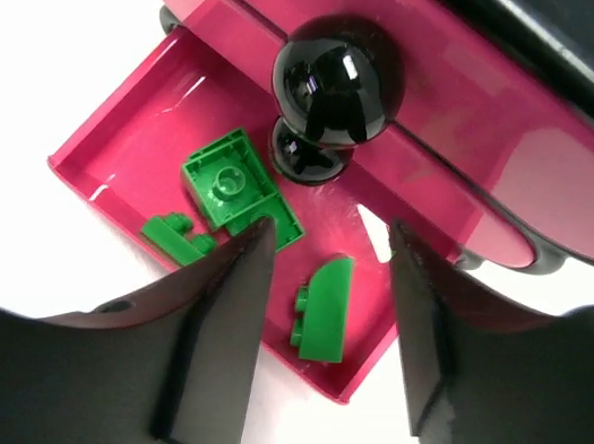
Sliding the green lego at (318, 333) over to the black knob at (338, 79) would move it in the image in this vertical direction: up.
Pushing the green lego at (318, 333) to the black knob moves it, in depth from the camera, closer
